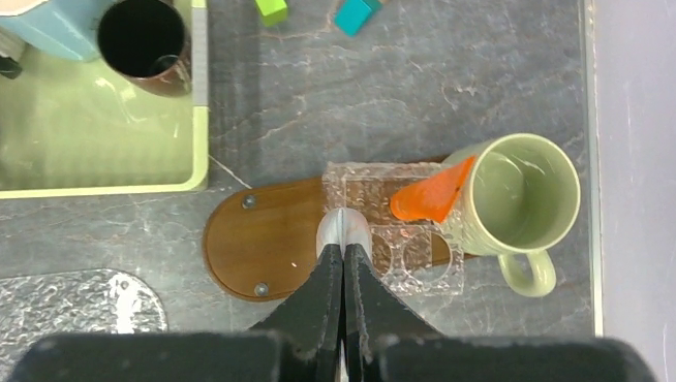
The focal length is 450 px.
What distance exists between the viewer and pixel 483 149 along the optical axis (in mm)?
341

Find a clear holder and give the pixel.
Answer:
[419, 263]

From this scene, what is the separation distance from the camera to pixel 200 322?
40.9 centimetres

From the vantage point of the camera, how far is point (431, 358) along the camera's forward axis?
3.2 centimetres

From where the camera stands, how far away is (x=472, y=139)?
0.45m

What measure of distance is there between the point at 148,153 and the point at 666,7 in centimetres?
51.4

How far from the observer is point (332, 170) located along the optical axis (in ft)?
1.40

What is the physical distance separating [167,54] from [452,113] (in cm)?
27.4

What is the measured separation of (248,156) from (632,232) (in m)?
0.41

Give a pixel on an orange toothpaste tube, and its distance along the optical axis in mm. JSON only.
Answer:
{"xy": [431, 196], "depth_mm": 297}

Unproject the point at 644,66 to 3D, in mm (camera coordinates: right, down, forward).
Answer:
(317, -129, 452)

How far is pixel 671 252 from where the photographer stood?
411 millimetres

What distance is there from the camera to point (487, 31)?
18.43 inches

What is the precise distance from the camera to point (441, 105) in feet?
1.49

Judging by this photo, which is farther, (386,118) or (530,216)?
(386,118)

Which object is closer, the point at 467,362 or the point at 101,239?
the point at 467,362

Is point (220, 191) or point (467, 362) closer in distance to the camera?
point (467, 362)

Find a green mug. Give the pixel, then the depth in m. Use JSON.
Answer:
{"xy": [524, 201], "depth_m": 0.408}

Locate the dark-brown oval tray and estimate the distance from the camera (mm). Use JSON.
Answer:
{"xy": [265, 243], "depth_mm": 396}

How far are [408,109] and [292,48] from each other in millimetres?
131

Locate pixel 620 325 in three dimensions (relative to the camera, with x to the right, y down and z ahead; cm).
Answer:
(30.9, 14.7, 47.3)

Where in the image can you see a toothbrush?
(343, 227)
